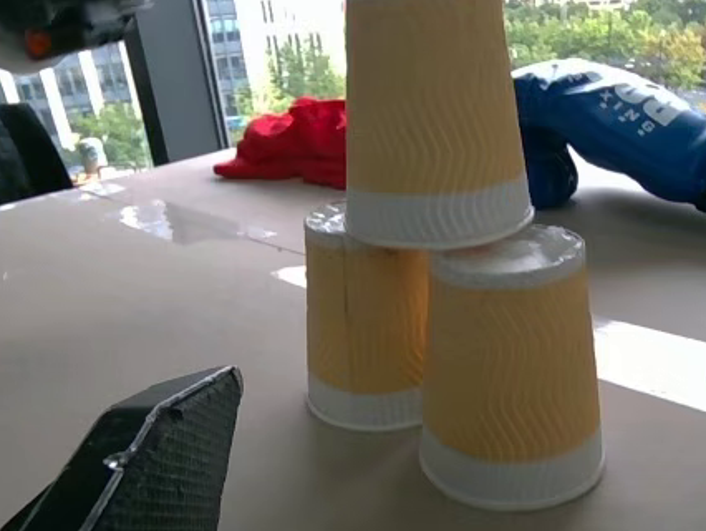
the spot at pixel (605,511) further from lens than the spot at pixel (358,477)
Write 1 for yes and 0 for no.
0
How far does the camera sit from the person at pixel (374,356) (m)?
not in this picture
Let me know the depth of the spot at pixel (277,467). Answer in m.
0.254 metres
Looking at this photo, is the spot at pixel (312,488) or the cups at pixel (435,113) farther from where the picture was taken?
the spot at pixel (312,488)
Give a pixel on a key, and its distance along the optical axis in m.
no key visible
